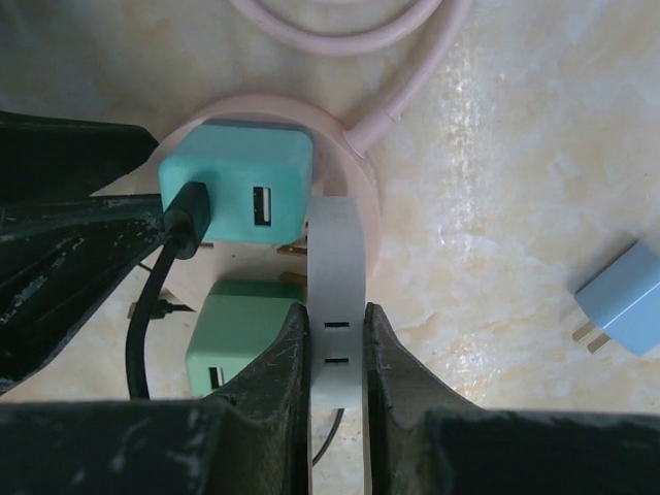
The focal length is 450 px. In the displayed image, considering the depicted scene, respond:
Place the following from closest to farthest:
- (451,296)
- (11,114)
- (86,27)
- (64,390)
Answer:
1. (11,114)
2. (86,27)
3. (451,296)
4. (64,390)

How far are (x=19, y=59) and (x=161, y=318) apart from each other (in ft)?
0.430

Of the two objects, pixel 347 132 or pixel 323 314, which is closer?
pixel 323 314

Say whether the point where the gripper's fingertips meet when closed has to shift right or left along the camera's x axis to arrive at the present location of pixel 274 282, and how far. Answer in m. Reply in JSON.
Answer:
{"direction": "left", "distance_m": 0.029}

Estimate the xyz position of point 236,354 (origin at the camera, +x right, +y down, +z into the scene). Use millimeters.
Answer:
(-35, 40, 169)

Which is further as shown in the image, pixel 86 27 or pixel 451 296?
pixel 451 296

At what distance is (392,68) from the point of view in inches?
7.01

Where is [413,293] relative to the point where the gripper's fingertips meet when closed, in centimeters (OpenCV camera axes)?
(3.9, 0.2, 8.2)

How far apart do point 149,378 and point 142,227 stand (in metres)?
0.147

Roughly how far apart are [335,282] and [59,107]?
0.148m

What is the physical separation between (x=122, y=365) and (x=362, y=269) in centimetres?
19.8

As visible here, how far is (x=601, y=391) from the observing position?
0.859 ft

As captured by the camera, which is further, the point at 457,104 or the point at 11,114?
the point at 457,104

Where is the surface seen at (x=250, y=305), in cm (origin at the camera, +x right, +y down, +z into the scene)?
(-3.3, 2.4, 18.6)

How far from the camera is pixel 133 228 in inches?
5.96

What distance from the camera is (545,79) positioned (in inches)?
6.99

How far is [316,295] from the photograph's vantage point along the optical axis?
12.5cm

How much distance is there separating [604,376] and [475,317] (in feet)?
0.317

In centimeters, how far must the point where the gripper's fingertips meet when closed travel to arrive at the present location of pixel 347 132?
7.9

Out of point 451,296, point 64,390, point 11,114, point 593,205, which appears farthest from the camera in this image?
point 64,390

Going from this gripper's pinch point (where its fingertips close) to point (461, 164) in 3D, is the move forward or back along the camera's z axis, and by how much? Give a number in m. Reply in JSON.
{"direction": "forward", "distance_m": 0.047}

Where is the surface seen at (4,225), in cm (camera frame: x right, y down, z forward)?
(-8.8, -0.6, 12.5)

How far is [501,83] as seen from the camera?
0.179m

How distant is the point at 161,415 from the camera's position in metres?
0.035

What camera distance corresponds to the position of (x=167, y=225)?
0.414 feet

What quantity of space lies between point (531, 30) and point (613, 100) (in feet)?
0.157

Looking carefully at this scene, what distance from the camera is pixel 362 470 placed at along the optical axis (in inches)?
12.00
